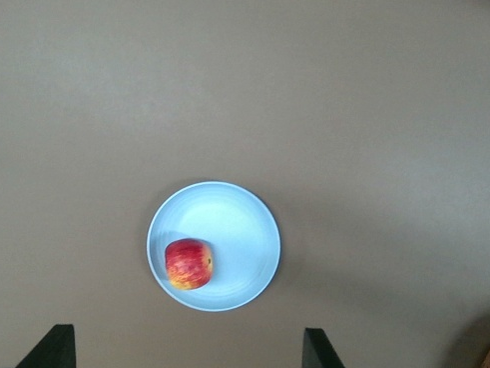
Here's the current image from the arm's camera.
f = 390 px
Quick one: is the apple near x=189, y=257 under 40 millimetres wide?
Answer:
no
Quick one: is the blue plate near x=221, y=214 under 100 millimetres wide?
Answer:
no
